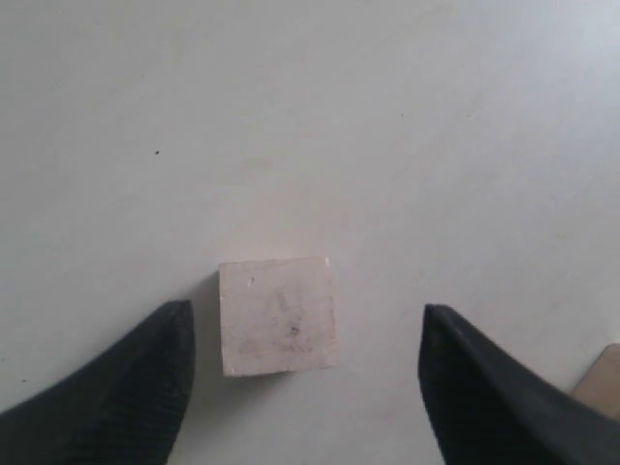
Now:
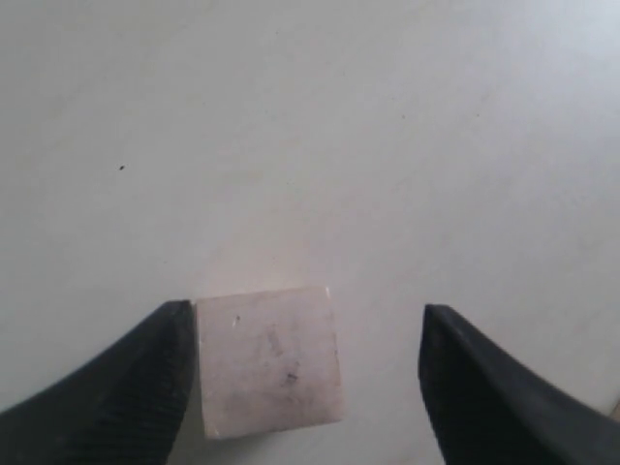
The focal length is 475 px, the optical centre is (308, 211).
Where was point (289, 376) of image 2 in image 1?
[292, 328]
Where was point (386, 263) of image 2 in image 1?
[382, 242]
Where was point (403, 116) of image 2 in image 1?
[404, 112]
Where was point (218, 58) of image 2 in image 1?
[241, 57]
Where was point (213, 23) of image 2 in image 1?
[237, 25]
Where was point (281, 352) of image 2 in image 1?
[287, 309]
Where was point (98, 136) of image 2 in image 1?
[136, 123]
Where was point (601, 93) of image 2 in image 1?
[588, 95]
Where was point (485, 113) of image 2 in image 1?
[479, 112]
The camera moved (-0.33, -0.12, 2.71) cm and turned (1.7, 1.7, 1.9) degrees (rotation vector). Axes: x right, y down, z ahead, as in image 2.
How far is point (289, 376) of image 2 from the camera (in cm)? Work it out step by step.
Same point in image 1: (292, 328)
Lens distortion: small
With the camera's turn undone = (292, 328) rotated by (-1.7, -1.7, -1.9) degrees = (282, 344)
Parallax in y = 344 − 376 = -32 px
Pixels from centre = 344 − 211 = 133 px
Depth = (focal length × move down − pixels from centre × move ahead) / parallax = (475 × (-0.12) − 133 × 2.71) / (-32) = (-57 − 360.43) / (-32) = -417.43 / (-32) = 13.0 cm
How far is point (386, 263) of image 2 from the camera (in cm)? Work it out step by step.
Same point in image 1: (382, 242)
Lens distortion: small
With the camera's turn undone = (382, 242) rotated by (-1.7, -1.7, -1.9) degrees = (369, 254)
Parallax in x = 369 − 386 = -17 px
Pixels from centre = 369 − 308 = 61 px
Depth = (focal length × move right − pixels from centre × move ahead) / parallax = (475 × (-0.33) − 61 × 2.71) / (-17) = (-156.75 − 165.31) / (-17) = -322.06 / (-17) = 18.9 cm
